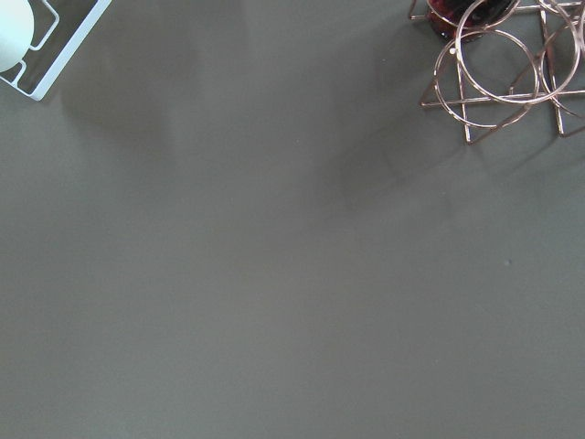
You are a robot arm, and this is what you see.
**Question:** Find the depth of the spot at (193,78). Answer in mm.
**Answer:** 430 mm

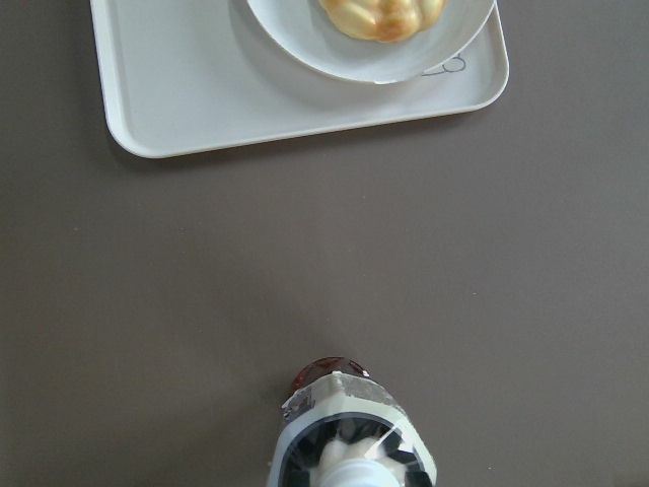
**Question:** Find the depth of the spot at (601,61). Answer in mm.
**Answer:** 382 mm

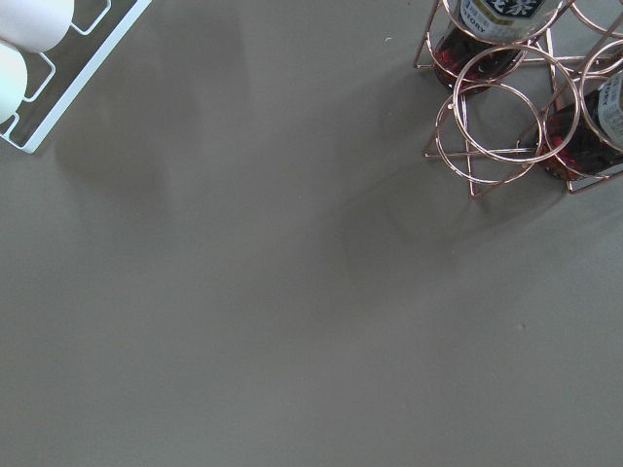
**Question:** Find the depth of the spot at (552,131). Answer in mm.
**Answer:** 360 mm

